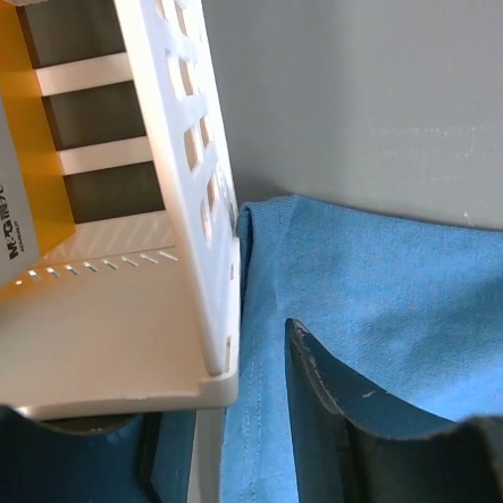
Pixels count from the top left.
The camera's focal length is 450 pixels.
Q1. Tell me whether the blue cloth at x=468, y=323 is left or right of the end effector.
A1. Right.

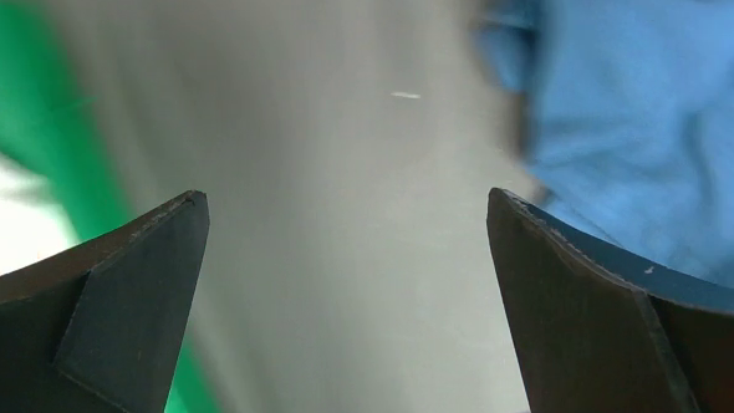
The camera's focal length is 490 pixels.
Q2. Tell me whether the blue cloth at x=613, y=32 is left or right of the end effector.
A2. Right.

